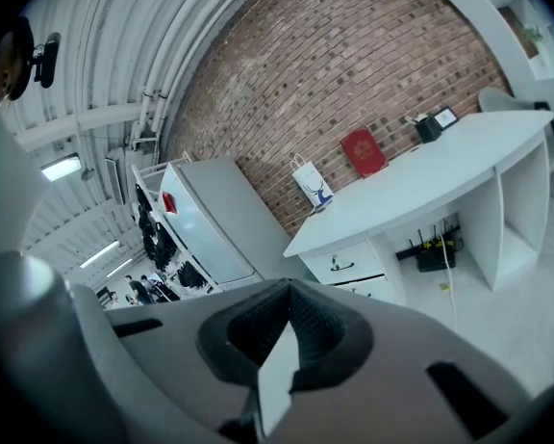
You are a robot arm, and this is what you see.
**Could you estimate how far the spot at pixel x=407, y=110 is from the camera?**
Roughly 0.492 meters.

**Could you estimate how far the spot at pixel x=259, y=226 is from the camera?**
Roughly 1.060 meters.

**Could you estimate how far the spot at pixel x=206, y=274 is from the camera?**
Roughly 1.131 meters.

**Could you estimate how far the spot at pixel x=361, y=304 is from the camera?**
Roughly 0.067 meters.

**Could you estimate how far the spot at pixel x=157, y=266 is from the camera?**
Roughly 2.020 meters.

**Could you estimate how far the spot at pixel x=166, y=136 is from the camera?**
Roughly 1.550 meters.

